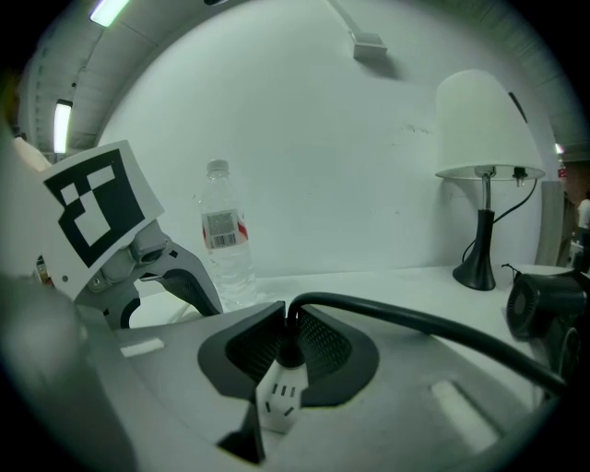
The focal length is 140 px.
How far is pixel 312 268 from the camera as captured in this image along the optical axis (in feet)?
0.994

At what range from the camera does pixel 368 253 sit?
10.72 inches

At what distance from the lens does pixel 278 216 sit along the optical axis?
0.299 m

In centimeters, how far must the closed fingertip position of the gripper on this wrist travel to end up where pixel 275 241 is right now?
21.0

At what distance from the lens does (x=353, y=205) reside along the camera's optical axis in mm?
263

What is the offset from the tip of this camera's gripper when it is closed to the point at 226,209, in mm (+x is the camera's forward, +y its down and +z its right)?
(65, -85, -80)

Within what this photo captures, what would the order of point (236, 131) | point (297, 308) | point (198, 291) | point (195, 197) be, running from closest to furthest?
point (297, 308)
point (198, 291)
point (236, 131)
point (195, 197)

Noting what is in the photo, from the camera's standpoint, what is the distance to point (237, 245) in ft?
0.599

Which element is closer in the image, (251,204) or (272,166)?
(272,166)

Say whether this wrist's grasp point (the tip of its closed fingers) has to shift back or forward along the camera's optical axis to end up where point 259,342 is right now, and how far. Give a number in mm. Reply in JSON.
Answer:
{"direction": "back", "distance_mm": 39}

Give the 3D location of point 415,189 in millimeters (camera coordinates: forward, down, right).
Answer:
(227, -92, 254)

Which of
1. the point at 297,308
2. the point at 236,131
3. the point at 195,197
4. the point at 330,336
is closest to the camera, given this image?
the point at 330,336

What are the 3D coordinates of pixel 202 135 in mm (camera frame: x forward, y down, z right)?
(304, -277, -256)

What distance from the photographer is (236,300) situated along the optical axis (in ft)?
0.643

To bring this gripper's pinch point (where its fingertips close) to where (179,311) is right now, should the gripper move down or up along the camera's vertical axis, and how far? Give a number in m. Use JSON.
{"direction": "down", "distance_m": 0.086}

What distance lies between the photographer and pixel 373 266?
27.4cm

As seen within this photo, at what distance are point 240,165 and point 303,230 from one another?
8.41 inches

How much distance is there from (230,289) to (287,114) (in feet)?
1.195

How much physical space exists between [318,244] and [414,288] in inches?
7.92

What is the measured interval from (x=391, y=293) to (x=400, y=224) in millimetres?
144

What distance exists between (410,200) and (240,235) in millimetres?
327

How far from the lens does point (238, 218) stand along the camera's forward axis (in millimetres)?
181

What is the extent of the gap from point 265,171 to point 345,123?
200 mm

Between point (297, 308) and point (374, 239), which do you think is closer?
point (297, 308)

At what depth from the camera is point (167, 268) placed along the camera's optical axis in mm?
107

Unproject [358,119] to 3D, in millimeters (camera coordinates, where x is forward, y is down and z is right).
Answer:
(227, -239, 136)

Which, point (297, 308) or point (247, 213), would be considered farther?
point (247, 213)
